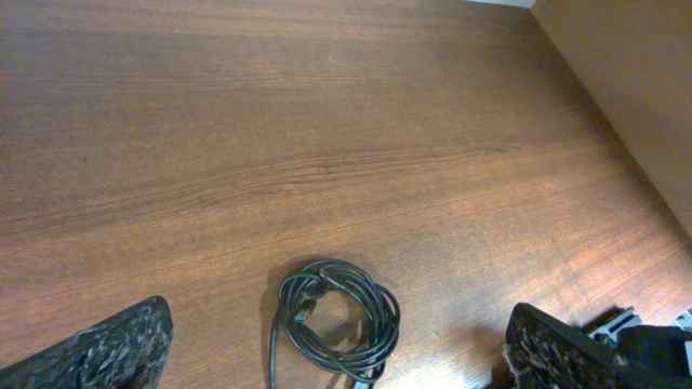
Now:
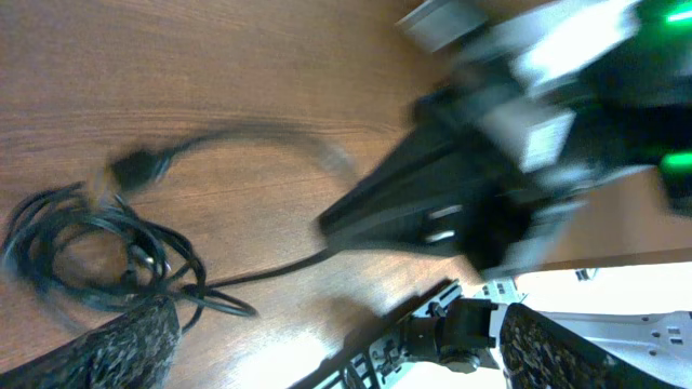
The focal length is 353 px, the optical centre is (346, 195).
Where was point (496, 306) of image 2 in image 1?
[689, 334]
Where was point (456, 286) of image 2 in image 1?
[632, 316]
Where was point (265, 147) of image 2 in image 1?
[386, 181]
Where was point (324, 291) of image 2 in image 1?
[462, 318]
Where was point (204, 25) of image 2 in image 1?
[324, 86]
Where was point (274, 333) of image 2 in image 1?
[414, 359]
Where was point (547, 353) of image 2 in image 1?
on the gripper
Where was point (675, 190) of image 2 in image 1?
moved
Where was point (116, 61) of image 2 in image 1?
[262, 128]
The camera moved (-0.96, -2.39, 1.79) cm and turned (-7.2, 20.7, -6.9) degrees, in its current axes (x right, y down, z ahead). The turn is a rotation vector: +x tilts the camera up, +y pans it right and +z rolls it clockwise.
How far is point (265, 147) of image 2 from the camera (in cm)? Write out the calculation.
Match in image 1: (386, 181)
Lens distortion: small
Without the rotation = (386, 181) rotated by (7.2, -20.7, 6.9) degrees = (261, 132)
Shift in y = 132 − 147 = -15 px
Pixels from centre = 132 − 195 = -63 px
Depth = (focal length × move down − pixels from centre × move ahead) ÷ shift = (353 × (-2.39) − (-63) × 1.79) ÷ (-15) = (-843.67 − (-112.77)) ÷ (-15) = -730.9 ÷ (-15) = 48.7 cm
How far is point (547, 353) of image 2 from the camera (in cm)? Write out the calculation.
Match in image 1: it moves with the camera, so can't triangulate
Depth by eye ≈ 7.7 cm
